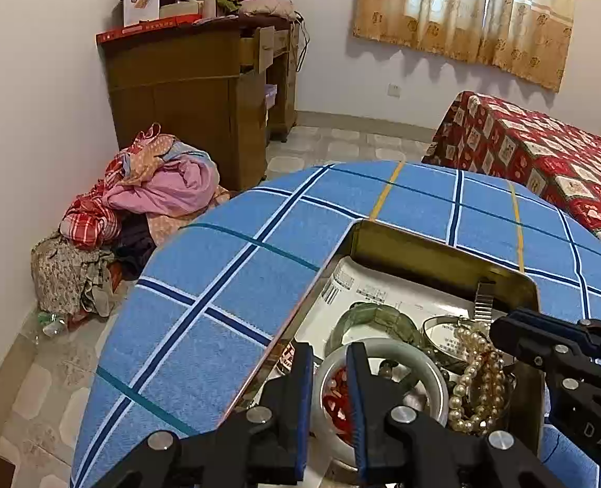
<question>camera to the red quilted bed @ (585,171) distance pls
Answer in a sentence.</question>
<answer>In camera coordinates, the red quilted bed @ (585,171) has a depth of 53.2 cm.</answer>
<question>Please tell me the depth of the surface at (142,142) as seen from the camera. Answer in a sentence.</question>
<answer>Along the camera's viewing axis, the surface at (142,142) is 98.6 cm out.</answer>
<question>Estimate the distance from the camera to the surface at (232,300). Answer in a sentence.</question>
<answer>The range from the camera to the surface at (232,300) is 21.4 cm.</answer>
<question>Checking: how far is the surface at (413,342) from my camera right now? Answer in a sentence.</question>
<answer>From the viewpoint of this photo, the surface at (413,342) is 18.7 cm away.</answer>
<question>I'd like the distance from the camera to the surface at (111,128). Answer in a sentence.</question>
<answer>The estimated depth of the surface at (111,128) from the camera is 109.5 cm.</answer>
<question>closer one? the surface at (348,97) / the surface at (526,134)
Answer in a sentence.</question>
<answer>Of the surface at (348,97) and the surface at (526,134), the camera is closer to the surface at (526,134).</answer>
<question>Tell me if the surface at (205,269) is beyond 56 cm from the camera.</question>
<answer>Nope</answer>
